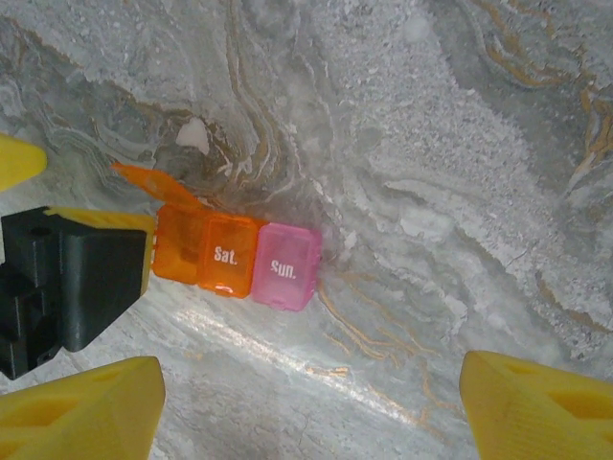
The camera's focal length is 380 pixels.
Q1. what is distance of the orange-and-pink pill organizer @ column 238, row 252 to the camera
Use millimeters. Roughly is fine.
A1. approx. 178 mm

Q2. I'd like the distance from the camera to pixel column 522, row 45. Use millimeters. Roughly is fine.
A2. approx. 166 mm

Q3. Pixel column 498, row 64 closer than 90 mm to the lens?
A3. no

